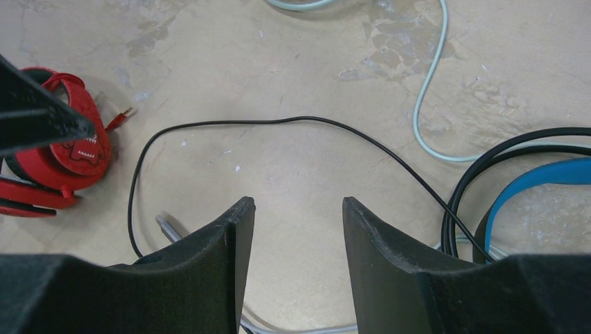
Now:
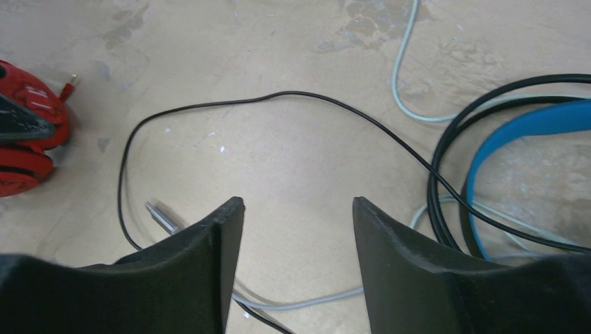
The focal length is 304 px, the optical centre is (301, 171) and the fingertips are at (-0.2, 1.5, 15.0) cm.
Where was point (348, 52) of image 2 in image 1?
[371, 82]
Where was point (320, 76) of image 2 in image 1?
[342, 104]
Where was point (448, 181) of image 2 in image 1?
[462, 220]
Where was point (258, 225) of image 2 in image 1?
[268, 248]
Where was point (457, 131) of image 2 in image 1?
[476, 173]
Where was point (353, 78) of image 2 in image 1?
[374, 109]
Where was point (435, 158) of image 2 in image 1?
[454, 199]
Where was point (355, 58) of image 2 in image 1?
[377, 89]
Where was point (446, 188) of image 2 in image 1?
[460, 227]
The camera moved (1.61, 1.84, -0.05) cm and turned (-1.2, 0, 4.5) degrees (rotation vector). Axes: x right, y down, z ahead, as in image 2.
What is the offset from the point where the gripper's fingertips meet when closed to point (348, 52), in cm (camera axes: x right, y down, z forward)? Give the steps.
Same point in image 1: (371, 82)
Lens distortion: small
Corrected for the turn = (371, 82) rotated by (1.2, 0, -4.5) degrees = (364, 70)
Disparity in y = 70 − 52 = 18 px
Pixels from centre = 70 − 171 = -101 px
Depth = (focal length × move down − pixels from centre × move ahead) / disparity = (304 × 1.84 − (-101) × (-0.05)) / 18 = (559.36 − 5.05) / 18 = 554.31 / 18 = 30.8 cm
Right of the camera ≈ 4.9 cm
Down from the camera ≈ -12.2 cm
From the fingertips = (right, down, depth) − fingertips = (4.9, -12.2, 30.8) − (-0.2, 1.5, 15.0) = (5.1, -13.7, 15.8) cm
Between the fingers? no
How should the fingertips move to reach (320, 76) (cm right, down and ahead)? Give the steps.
Same point in image 1: (342, 104)
Lens distortion: small
Corrected for the turn = (342, 104) rotated by (1.2, 0, -4.5) degrees = (337, 94)
Disparity in y = 94 − 76 = 18 px
Pixels from centre = 94 − 171 = -77 px
Depth = (focal length × move down − pixels from centre × move ahead) / disparity = (304 × 1.84 − (-77) × (-0.05)) / 18 = (559.36 − 3.85) / 18 = 555.51 / 18 = 30.9 cm
Right of the camera = (x − centre x) × depth / focal length = (320 − 301) × 30.9 / 304 = 1.9 cm
Down from the camera = (y − centre y) × depth / focal length = (76 − 171) × 30.9 / 304 = -9.7 cm
From the fingertips = (right, down, depth) − fingertips = (1.9, -9.7, 30.9) − (-0.2, 1.5, 15.0) = (2.1, -11.2, 15.9) cm
Between the fingers? no
